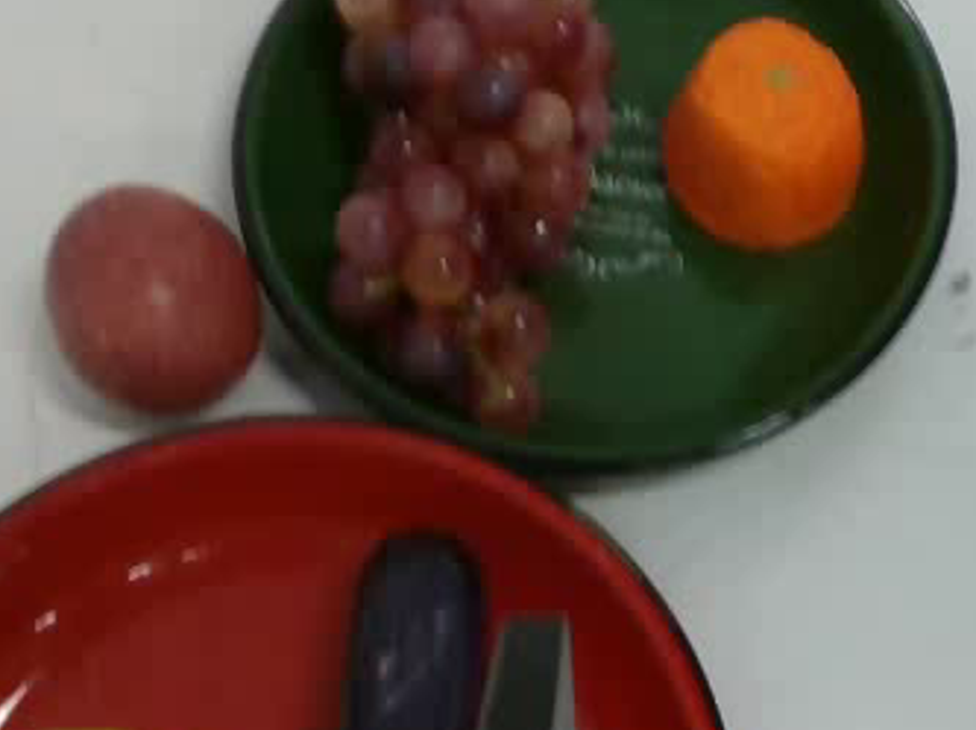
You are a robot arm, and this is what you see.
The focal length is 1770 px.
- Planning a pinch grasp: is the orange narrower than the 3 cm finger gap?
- no
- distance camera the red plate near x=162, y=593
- 50.6 cm
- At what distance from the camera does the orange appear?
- 52.8 cm
